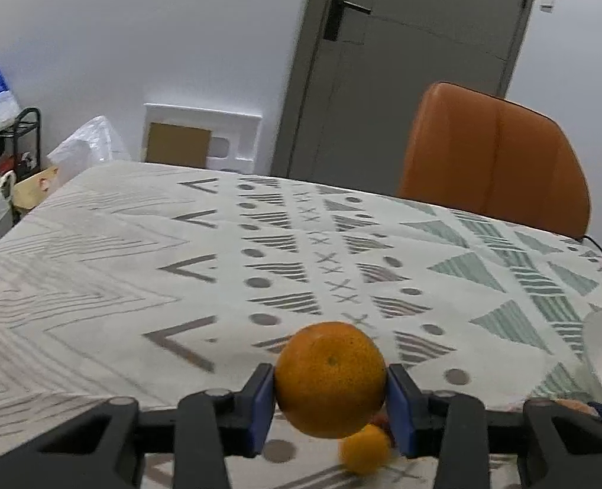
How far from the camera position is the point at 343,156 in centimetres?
175.4

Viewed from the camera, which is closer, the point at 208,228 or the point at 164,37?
the point at 208,228

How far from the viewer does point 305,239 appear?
0.399 m

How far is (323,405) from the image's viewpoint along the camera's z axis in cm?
12.4

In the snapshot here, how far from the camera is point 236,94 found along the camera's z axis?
1.611m

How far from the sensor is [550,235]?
0.574 meters

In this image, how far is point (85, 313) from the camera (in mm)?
253

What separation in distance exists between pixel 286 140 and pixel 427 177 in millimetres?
1063

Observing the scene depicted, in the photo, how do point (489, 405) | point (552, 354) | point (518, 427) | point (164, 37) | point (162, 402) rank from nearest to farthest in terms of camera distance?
point (518, 427) < point (162, 402) < point (489, 405) < point (552, 354) < point (164, 37)

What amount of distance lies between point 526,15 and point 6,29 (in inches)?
84.85

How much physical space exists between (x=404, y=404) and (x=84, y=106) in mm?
1813

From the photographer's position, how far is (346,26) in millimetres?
1512

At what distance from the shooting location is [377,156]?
1.764 metres

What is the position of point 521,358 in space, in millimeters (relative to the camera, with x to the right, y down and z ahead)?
(167, 85, 297)

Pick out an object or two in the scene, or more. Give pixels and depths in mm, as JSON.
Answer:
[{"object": "counter", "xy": [101, 277], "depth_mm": 291}]

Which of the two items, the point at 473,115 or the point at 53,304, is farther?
the point at 473,115

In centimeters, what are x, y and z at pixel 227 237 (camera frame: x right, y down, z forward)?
(-6.3, -0.6, 37.7)

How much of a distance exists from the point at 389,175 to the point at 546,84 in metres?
0.754
